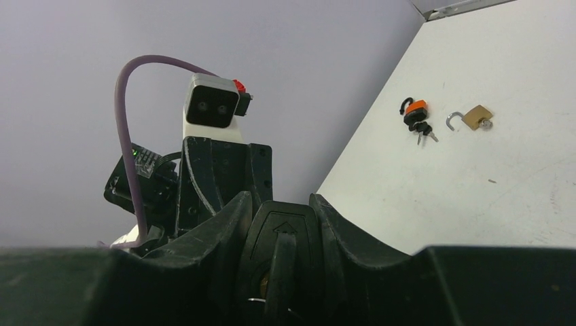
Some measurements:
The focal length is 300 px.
1. In this picture, how far from the camera is pixel 60,64? Answer in cm.
58.7 cm
2. am i right that pixel 445,138 is further from camera than pixel 436,26
Yes or no?
no
3. Is pixel 162,43 further away from the camera than pixel 215,229? Yes or no?
yes
4. Which sits further from the lens, pixel 540,200 or pixel 45,39?
pixel 45,39
5. Quick check: how far is pixel 436,26 from pixel 445,138? Answer in cm.
35.2 cm
